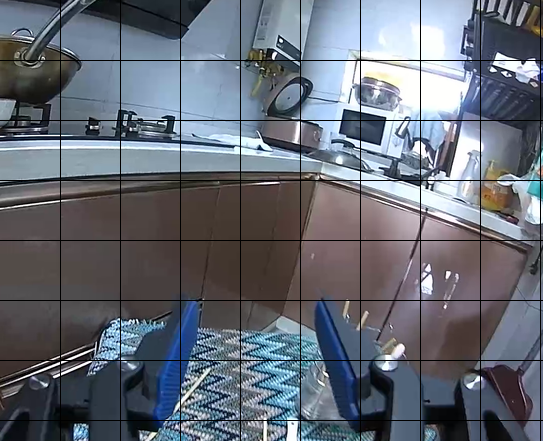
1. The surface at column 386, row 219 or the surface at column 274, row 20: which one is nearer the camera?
the surface at column 386, row 219
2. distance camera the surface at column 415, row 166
146 centimeters
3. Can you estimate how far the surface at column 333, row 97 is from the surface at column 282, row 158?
101 centimeters
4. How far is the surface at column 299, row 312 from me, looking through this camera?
135 centimeters
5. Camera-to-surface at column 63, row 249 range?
41 centimeters
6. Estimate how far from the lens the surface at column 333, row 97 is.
171 centimeters
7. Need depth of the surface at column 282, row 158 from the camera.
92 centimeters
